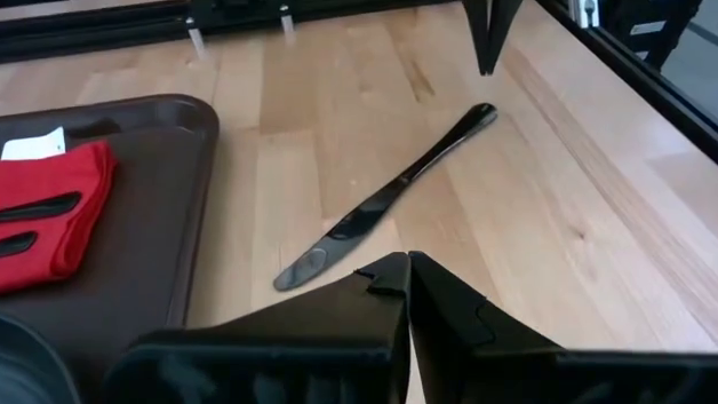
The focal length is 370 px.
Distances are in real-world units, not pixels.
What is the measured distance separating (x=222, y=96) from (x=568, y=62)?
0.338 m

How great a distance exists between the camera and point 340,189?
0.882 ft

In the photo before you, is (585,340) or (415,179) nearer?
(585,340)

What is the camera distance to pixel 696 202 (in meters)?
0.241

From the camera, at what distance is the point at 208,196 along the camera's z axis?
0.900 ft

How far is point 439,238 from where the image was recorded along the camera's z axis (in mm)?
236

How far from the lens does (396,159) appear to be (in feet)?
0.935

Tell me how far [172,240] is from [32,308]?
0.085 m

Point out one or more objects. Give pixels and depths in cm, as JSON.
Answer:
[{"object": "red folded napkin", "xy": [74, 238], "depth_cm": 23.9}, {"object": "dark brown rectangular tray", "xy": [164, 213], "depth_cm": 26.1}]

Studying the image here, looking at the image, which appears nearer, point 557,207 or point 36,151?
point 557,207

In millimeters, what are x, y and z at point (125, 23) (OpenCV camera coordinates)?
(-283, -216, 448)

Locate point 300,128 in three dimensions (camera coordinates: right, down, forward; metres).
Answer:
(-0.050, -0.062, 0.317)

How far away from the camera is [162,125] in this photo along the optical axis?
32.2cm

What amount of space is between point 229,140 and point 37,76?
0.905 feet

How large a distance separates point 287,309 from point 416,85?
1.050 feet

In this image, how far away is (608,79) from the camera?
336 mm

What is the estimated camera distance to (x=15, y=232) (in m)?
0.249

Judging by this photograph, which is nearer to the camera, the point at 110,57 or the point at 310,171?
the point at 310,171
